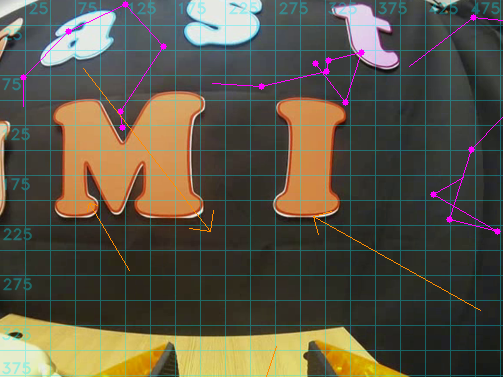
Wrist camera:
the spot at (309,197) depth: 627 millimetres
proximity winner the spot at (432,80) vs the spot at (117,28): the spot at (117,28)
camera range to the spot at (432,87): 643 millimetres
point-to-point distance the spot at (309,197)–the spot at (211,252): 264 millimetres
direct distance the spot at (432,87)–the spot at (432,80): 31 millimetres
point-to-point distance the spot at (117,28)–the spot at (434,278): 1099 millimetres
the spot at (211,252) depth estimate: 600 millimetres
